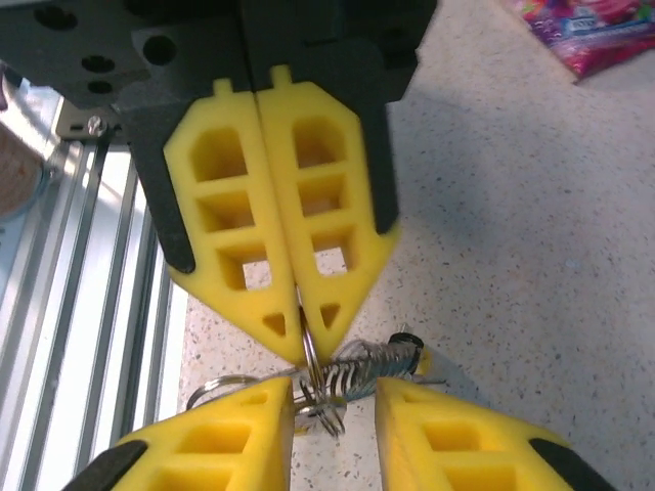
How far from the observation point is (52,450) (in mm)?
240

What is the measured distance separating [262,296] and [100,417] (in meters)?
0.226

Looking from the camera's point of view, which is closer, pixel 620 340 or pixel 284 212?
pixel 284 212

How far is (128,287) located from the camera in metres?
0.282

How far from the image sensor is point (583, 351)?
0.896 feet

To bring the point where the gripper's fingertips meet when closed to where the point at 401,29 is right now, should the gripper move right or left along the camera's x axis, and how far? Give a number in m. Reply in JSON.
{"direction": "right", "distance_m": 0.018}

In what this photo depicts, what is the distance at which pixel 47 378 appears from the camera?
25.6 centimetres

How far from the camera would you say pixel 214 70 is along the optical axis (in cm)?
8.0

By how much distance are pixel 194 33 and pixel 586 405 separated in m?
0.303

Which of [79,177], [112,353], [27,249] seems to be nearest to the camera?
[112,353]

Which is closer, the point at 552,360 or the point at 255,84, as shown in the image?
the point at 255,84

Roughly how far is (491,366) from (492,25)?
0.334 meters

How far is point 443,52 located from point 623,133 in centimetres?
17.5

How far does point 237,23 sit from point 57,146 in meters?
0.319

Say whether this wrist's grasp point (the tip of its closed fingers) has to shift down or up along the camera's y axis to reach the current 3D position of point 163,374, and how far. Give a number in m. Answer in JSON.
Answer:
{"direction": "down", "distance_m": 0.047}

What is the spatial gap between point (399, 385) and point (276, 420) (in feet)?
0.092

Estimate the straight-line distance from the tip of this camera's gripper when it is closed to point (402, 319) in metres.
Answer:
0.192

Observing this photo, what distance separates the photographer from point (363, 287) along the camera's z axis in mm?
91

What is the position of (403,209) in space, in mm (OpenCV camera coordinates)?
(58, -31, 312)

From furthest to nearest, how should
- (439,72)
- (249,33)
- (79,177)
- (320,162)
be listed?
1. (439,72)
2. (79,177)
3. (320,162)
4. (249,33)

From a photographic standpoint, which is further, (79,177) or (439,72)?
(439,72)

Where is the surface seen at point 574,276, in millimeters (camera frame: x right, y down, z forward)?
(182, 20, 294)

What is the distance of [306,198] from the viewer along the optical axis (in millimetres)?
91

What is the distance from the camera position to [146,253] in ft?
0.964

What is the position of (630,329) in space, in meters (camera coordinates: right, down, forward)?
(0.213, 0.057, 0.280)

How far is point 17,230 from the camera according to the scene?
0.294 meters

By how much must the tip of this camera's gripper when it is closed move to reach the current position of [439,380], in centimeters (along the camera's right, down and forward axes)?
(7.1, 5.1, 17.0)
